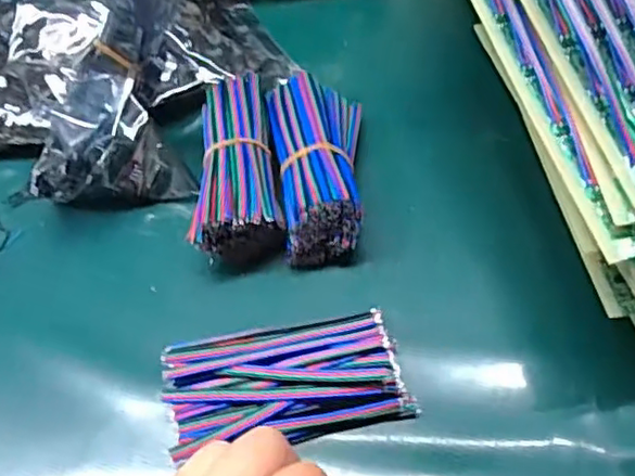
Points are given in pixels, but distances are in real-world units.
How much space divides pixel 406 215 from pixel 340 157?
47 millimetres

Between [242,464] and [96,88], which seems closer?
[242,464]

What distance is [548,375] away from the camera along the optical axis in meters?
0.303

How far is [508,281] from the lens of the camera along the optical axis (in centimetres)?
33.1

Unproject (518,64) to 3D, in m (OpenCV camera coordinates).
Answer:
(0.086, -0.074, 0.291)

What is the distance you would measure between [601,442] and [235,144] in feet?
0.714

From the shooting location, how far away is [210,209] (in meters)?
0.324

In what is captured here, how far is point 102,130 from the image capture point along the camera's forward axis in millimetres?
348

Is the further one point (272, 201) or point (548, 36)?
point (272, 201)

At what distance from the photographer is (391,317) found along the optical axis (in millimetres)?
326

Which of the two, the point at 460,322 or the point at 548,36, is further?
the point at 460,322

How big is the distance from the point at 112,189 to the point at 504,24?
0.215m

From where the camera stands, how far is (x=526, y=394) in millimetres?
300

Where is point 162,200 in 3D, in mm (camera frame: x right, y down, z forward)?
(-86, -21, 373)

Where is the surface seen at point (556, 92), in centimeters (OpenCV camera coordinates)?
(9.7, -5.9, 27.5)

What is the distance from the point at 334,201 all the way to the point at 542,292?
0.109 metres

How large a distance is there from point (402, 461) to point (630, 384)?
10.5cm

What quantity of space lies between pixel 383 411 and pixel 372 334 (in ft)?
0.109

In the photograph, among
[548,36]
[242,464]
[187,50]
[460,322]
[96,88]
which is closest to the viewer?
[242,464]

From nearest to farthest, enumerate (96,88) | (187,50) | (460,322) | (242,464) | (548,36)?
(242,464) < (548,36) < (460,322) < (96,88) < (187,50)

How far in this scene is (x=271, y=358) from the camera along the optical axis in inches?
11.82

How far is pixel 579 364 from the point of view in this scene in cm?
30.3

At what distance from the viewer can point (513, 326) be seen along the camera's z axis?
320 mm
